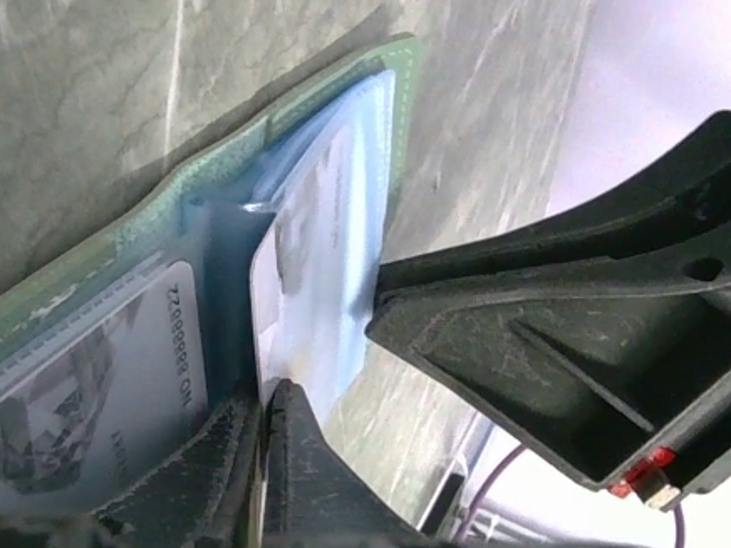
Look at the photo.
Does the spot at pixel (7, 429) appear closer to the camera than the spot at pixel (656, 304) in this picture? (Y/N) Y
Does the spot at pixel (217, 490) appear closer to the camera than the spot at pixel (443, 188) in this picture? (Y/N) Y
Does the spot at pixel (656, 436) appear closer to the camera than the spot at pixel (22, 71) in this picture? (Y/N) N
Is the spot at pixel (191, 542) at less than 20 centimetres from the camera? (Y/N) Y
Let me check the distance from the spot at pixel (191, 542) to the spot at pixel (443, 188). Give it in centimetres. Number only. 21.4
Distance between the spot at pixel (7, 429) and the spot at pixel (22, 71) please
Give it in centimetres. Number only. 4.3
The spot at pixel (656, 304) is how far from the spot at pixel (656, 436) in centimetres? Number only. 3.4
